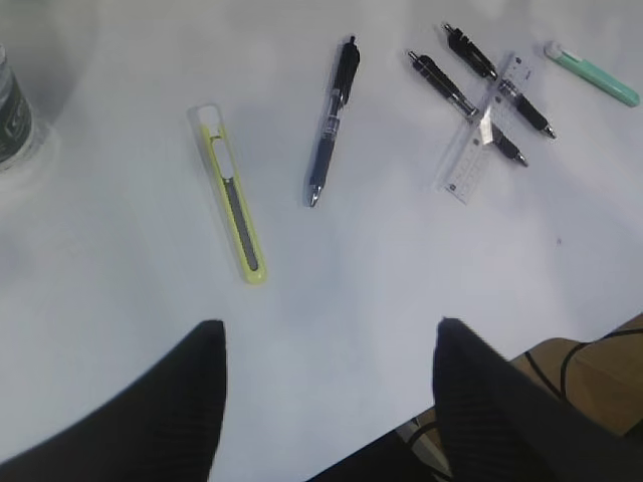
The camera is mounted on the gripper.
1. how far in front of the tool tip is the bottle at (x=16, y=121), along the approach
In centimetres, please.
About 15.8 cm, forward only.
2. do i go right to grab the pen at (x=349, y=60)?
yes
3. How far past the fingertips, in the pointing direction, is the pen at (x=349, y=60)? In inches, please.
Approximately 12.4 in.
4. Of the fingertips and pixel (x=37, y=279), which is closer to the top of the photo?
Pixel (x=37, y=279) is nearer the top of the photo than the fingertips.
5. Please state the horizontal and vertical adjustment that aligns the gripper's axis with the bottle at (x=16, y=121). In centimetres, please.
Move the gripper 16.2 cm left and 3.0 cm up.
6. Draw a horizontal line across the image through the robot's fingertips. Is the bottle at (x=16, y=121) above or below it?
In the image, the bottle at (x=16, y=121) is above the robot's fingertips.
